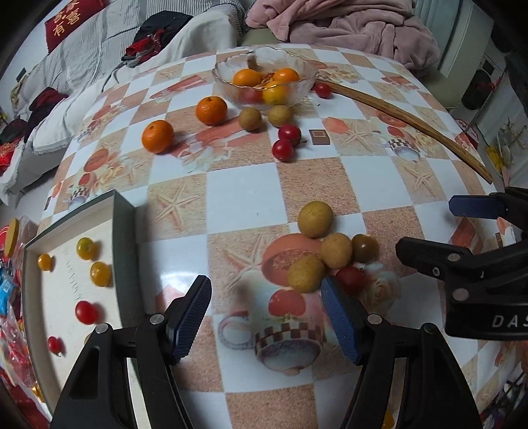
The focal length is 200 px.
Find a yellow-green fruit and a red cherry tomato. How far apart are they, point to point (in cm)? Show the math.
Yellow-green fruit: pixel (307, 273), depth: about 12.7 cm
Red cherry tomato: pixel (283, 148), depth: about 17.3 cm
Difference across the image: about 10.0 cm
Depth difference = 17.3 - 12.7 = 4.6 cm
Straight-line distance = sqrt(difference across the image^2 + depth difference^2) = sqrt(10.0^2 + 4.6^2) = 11.0 cm
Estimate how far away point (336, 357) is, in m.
0.119
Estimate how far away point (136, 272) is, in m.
0.141
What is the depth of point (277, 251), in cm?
15.3
